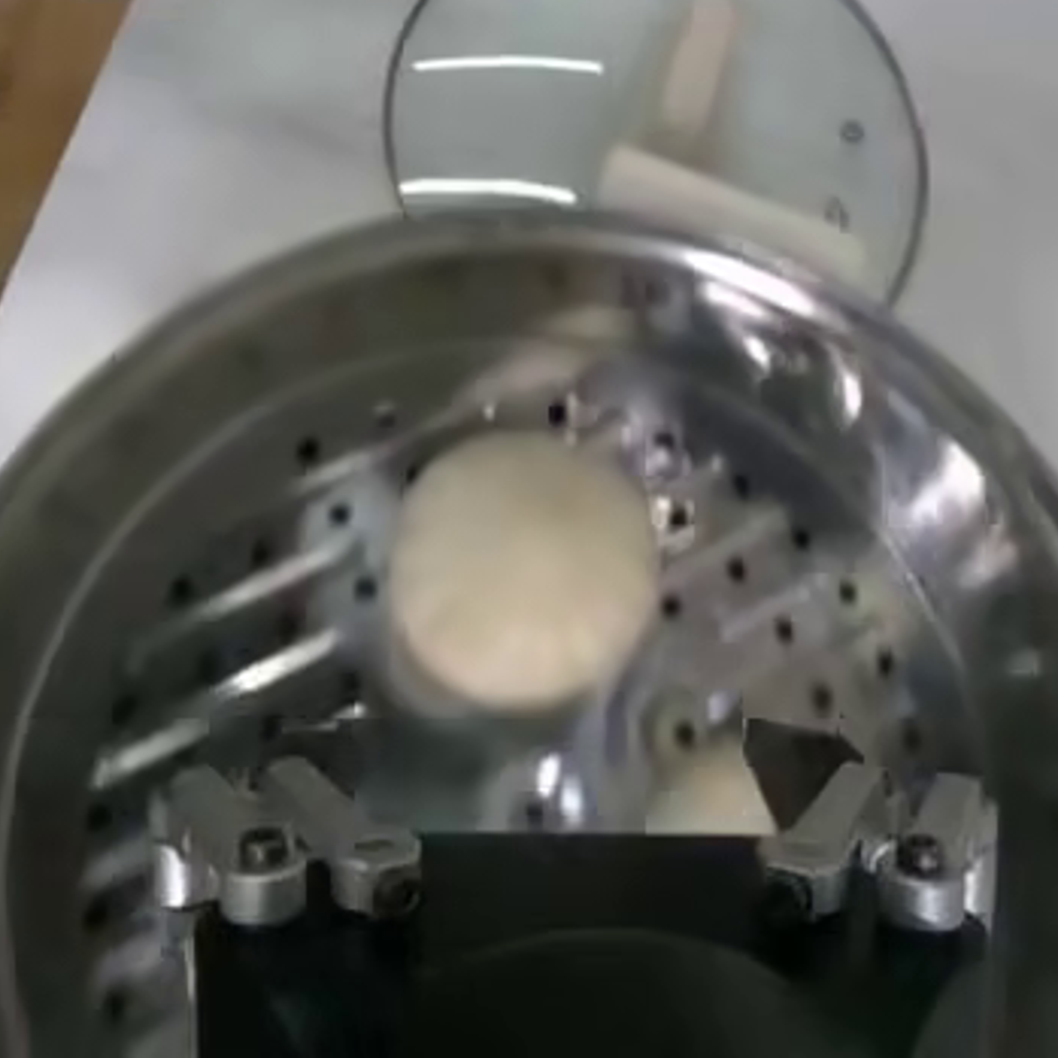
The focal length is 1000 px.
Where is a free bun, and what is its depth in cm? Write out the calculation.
Location: (519, 571)
Opposite edges: (524, 435), (524, 710)
Size in pixels = 710 − 435 = 275 px
True size ≈ 7.5 cm
Depth = focal length × true size ÷ size in pixels = 1000 × 7.5 ÷ 275 = 27.3 cm
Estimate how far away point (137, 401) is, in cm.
23.1
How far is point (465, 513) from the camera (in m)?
0.26
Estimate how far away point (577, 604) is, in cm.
25.6
